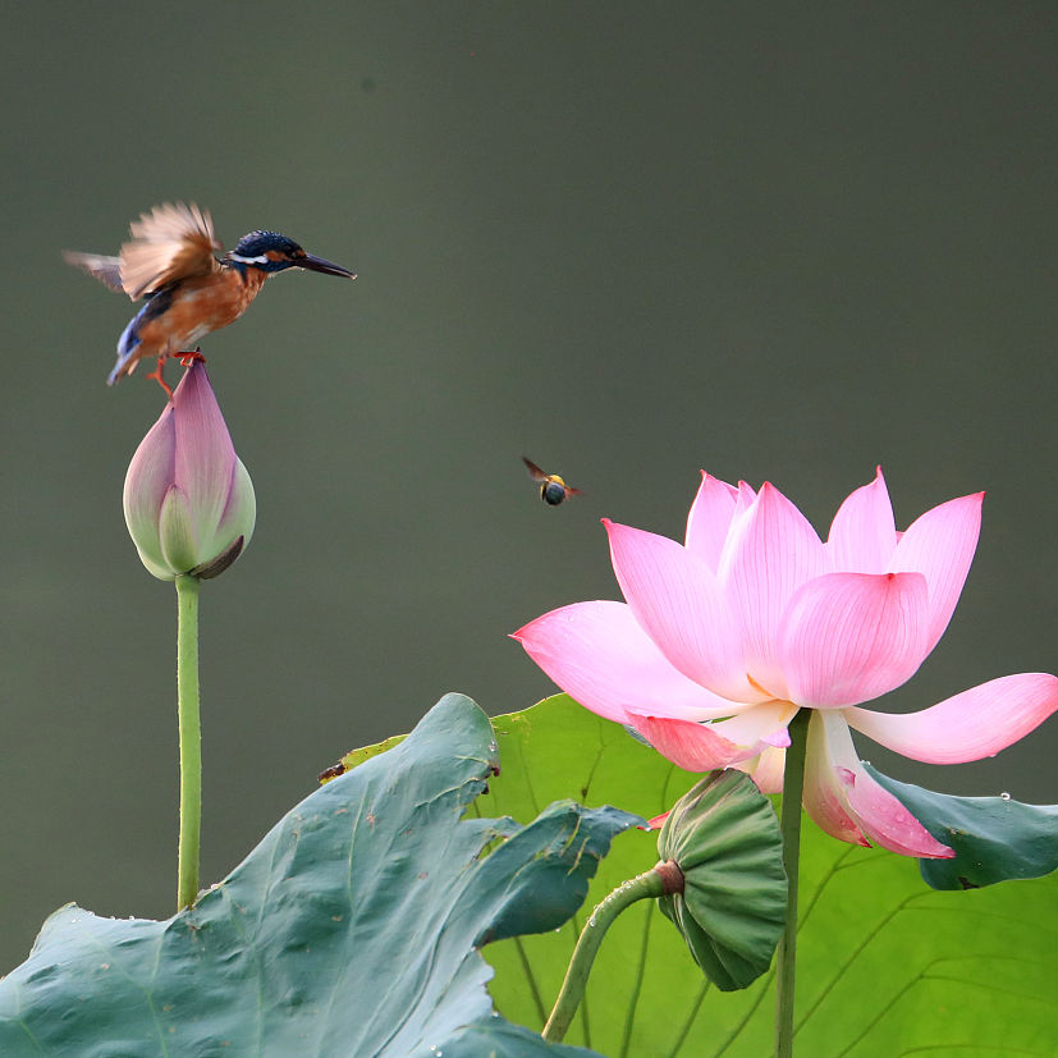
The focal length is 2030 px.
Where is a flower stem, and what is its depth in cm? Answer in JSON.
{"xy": [189, 742], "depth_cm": 108.3}
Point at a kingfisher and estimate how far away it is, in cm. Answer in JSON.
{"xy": [187, 280], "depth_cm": 118.1}
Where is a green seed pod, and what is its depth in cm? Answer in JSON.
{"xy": [727, 876], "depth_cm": 88.7}
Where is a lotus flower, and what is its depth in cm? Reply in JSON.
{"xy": [789, 649], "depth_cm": 91.0}
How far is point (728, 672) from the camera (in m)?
0.934
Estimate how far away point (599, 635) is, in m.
0.978
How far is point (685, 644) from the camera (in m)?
0.927
